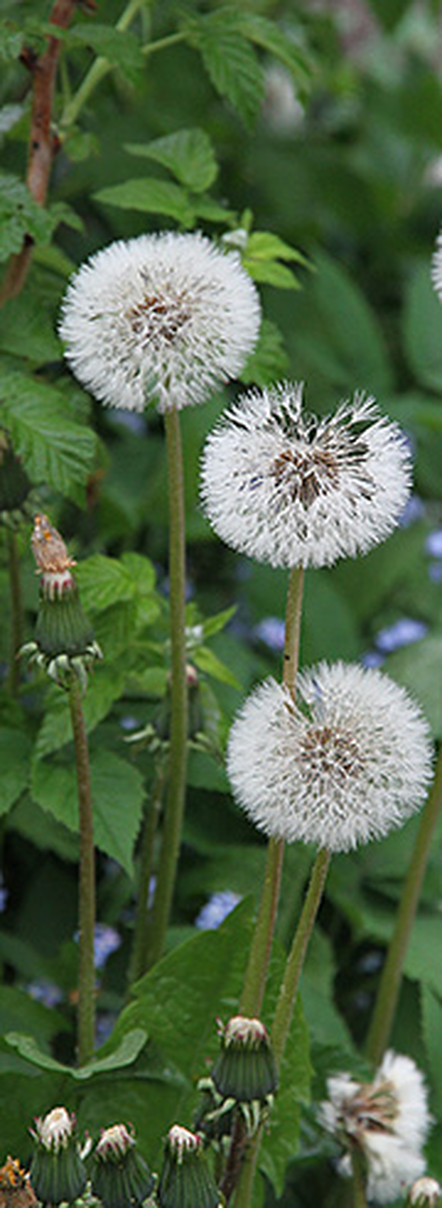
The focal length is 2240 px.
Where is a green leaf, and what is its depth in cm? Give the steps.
Pixel: (106, 801)
Endpoints: (35, 759), (138, 828)
Apparent size = √((138 - 35)² + (828 - 759)²) = 124 px
Actual size ≈ 3.0 cm
Depth = focal length · actual size / apparent size = 2240 · 3.0 / 124 = 54.2 cm
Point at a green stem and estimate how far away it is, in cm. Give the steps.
Pixel: (175, 688)
Endpoints: (151, 963), (175, 413)
Apparent size = √((175 - 151)² + (963 - 413)²) = 551 px
Actual size ≈ 14.0 cm
Depth = focal length · actual size / apparent size = 2240 · 14.0 / 551 = 56.9 cm
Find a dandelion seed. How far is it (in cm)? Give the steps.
Pixel: (303, 480)
Endpoints: (202, 477), (408, 482)
Apparent size = √((408 - 202)² + (482 - 477)²) = 206 px
Actual size ≈ 4.1 cm
Depth = focal length · actual size / apparent size = 2240 · 4.1 / 206 = 44.6 cm
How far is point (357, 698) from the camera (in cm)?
45.7
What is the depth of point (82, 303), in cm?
48.7
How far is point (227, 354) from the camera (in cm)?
48.2
